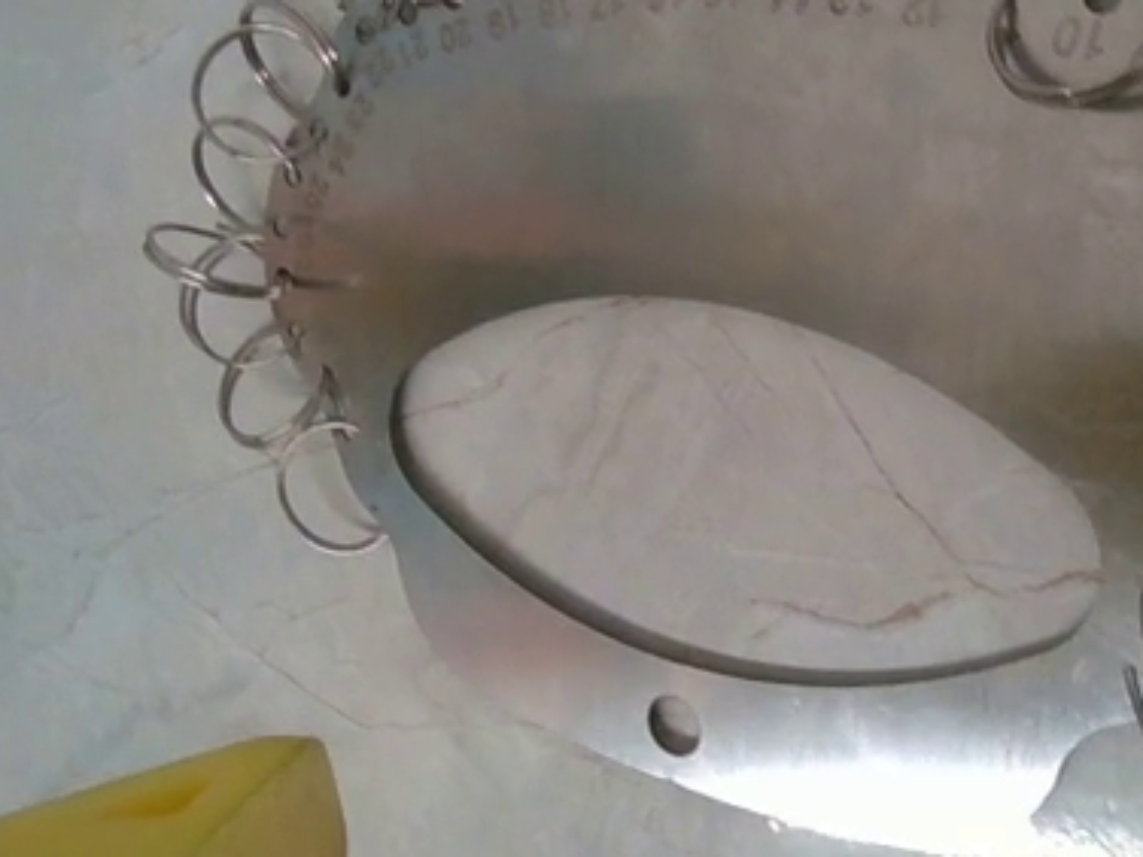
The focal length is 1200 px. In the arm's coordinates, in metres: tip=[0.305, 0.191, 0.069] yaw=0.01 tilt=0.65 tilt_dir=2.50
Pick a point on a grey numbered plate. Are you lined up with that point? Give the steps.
Grey numbered plate: at (794, 150)
Where the gripper would land if lowered straight down: (1022, 598)
Gap right in the image ≈ -0.029 m
Gap up in the image ≈ 0.054 m
Image right, in the arm's axes = (cos(yaw), sin(yaw)) = (cos(0.01), sin(0.01)) = (1.000, 0.010)
Image up, in the arm's axes = (-sin(yaw), cos(yaw)) = (-0.010, 1.000)
Move = gap right · image right + gap up · image up = -0.029 · (1.000, 0.010) + 0.054 · (-0.010, 1.000) = (-0.030, 0.054) m
Target = tip + move = (0.305, 0.191) + (-0.030, 0.054) = (0.275, 0.245) m
Length of the move = √((-0.030)² + 0.054²) = 0.062 m
Lined up (within 0.02 m)? 0.062 ≥ 0.02, so no
